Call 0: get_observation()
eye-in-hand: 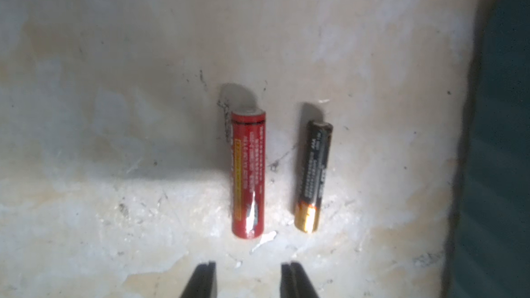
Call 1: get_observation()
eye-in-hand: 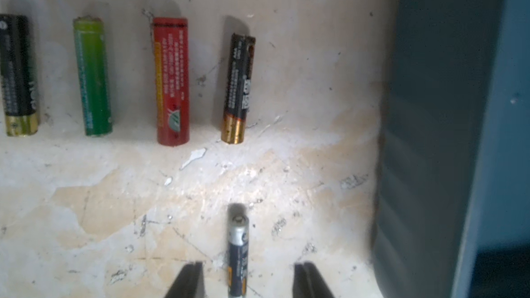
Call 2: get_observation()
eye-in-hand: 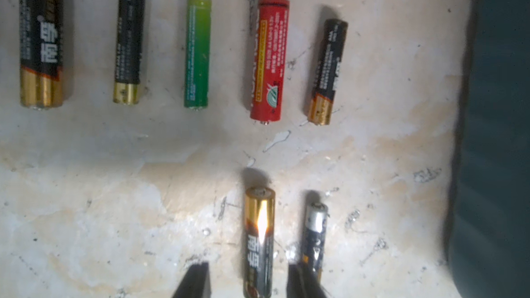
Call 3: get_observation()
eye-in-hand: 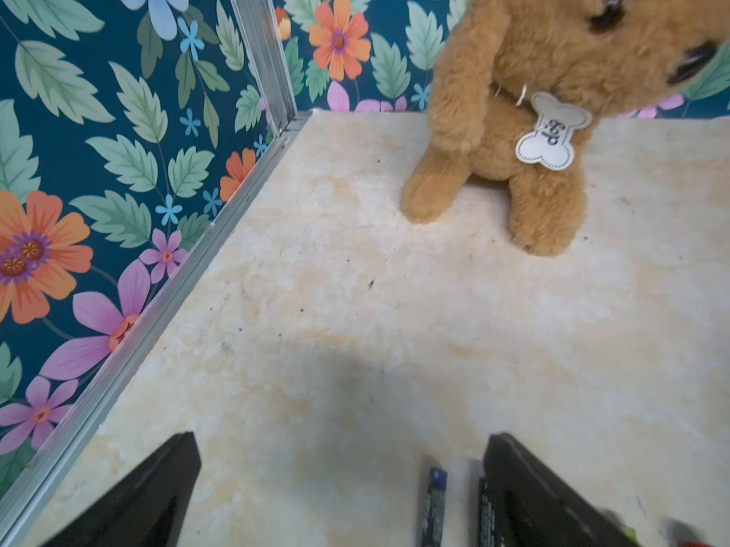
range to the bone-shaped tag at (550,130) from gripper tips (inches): 9
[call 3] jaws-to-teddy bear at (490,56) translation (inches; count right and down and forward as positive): [3, -5, 6]
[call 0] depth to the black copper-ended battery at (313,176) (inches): 5
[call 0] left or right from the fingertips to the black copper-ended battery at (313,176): right
